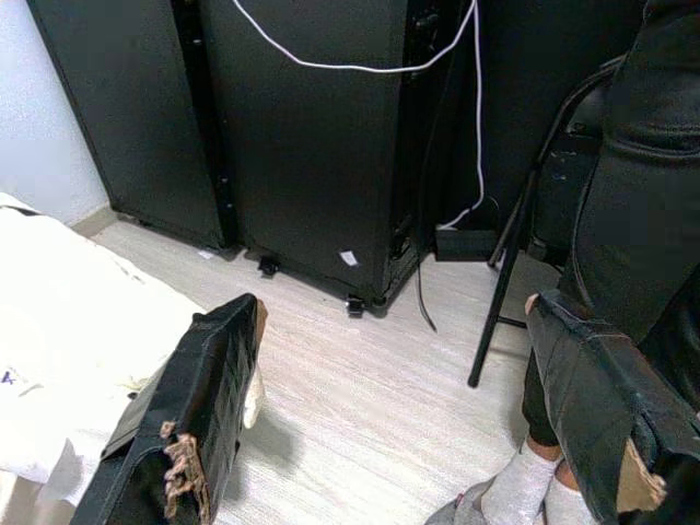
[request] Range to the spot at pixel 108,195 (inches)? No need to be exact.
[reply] approximately 51 inches
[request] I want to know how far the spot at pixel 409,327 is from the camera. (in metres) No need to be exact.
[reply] approximately 1.11 metres
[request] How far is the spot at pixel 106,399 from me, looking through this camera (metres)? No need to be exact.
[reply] approximately 0.46 metres
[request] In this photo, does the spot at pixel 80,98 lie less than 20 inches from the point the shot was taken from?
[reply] no
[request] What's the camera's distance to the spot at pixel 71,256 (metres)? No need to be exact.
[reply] approximately 0.50 metres
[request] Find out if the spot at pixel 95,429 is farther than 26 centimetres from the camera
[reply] yes
